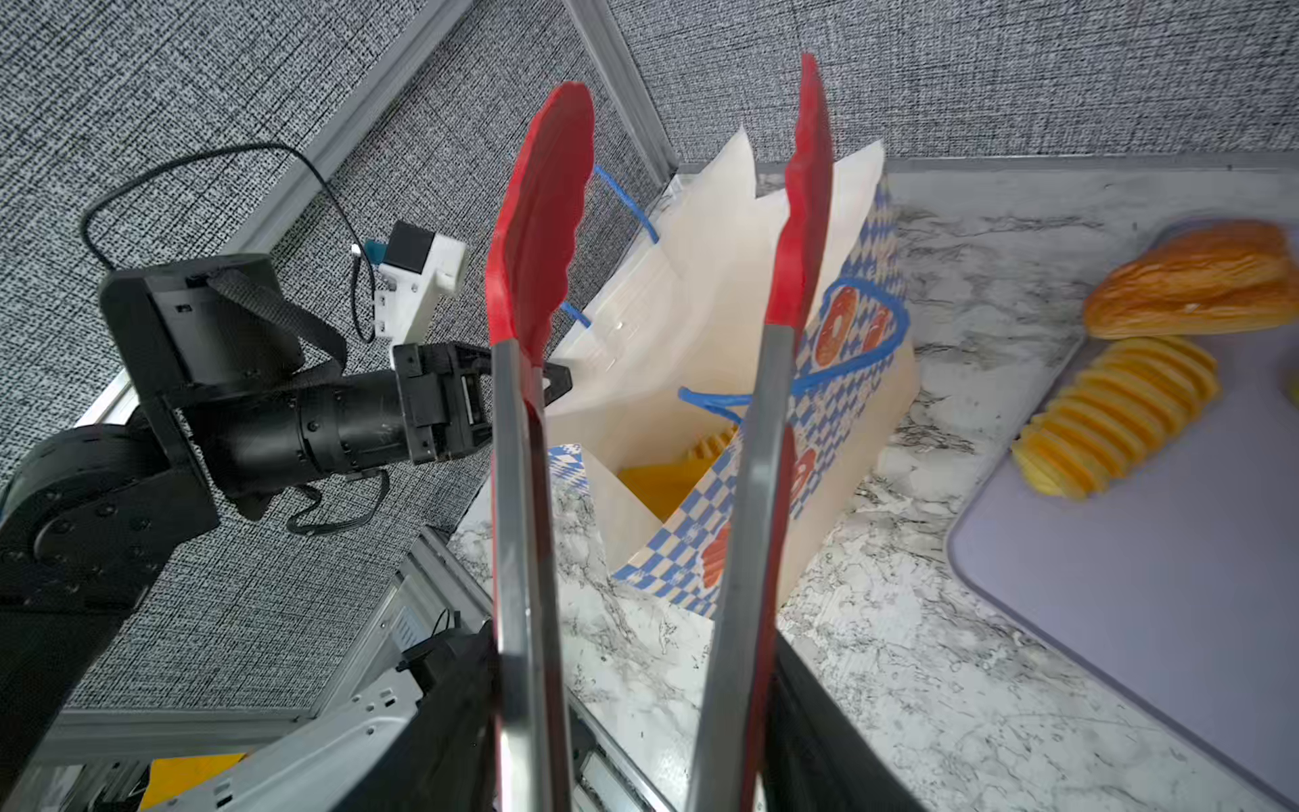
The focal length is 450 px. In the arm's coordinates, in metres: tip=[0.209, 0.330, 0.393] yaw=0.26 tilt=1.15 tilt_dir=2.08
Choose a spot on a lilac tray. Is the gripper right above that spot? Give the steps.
Lilac tray: at (1147, 576)
Going straight down, the gripper lands at: (860, 722)
Error right in the image ≈ 0.212 m
Error up in the image ≈ 0.079 m
Image right, in the arm's axes = (cos(yaw), sin(yaw)) = (cos(0.26), sin(0.26)) = (0.966, 0.257)
Image up, in the arm's axes = (-sin(yaw), cos(yaw)) = (-0.257, 0.966)
Move = error right × image right + error up × image up = 0.212 × (0.966, 0.257) + 0.079 × (-0.257, 0.966) = (0.184, 0.131) m
Target = tip + move = (0.209, 0.330) + (0.184, 0.131) = (0.393, 0.461) m
Distance to move = √(0.184² + 0.131²) = 0.226 m
Lined up (within 0.02 m)? 0.226 ≥ 0.02, so no
